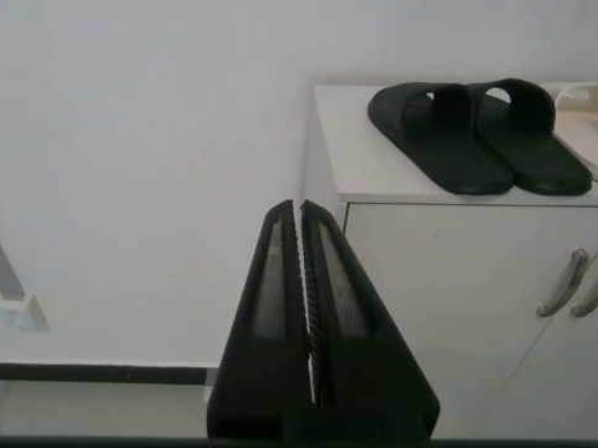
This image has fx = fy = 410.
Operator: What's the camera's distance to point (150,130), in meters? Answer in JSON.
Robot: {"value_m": 0.482}
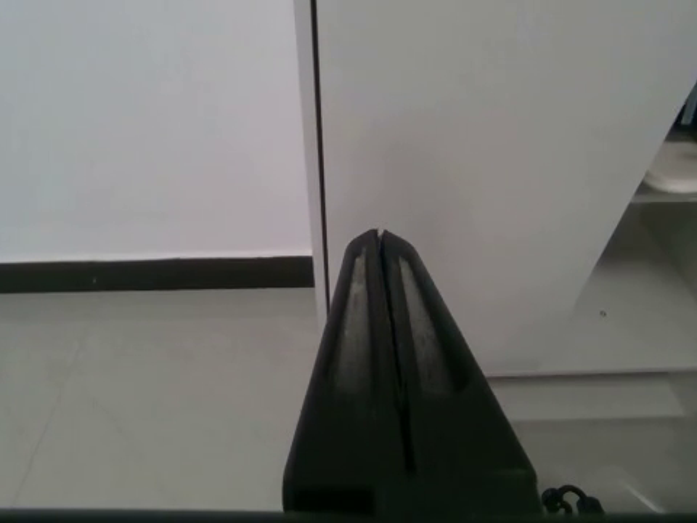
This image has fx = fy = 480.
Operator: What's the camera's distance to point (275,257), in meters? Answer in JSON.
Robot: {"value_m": 0.609}
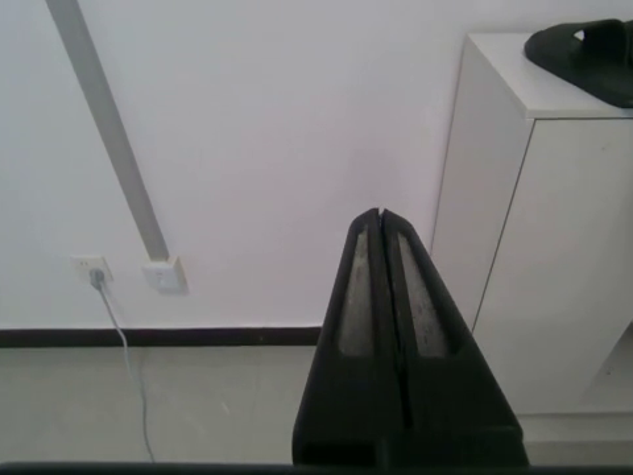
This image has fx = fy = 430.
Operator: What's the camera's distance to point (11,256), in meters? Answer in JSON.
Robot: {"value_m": 0.755}
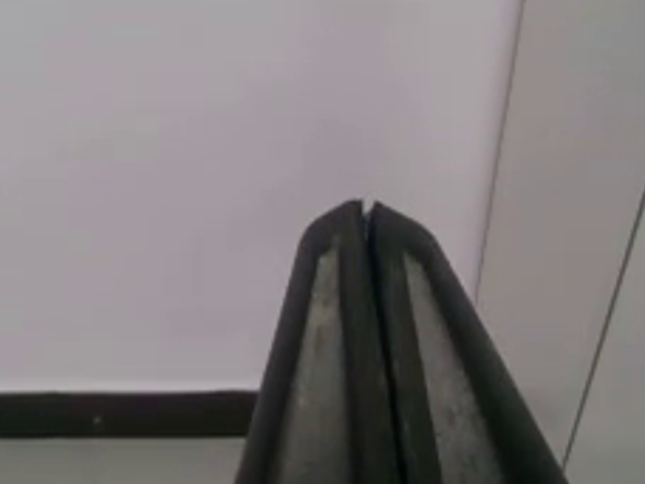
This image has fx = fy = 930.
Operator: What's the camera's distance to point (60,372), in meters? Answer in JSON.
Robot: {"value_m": 0.769}
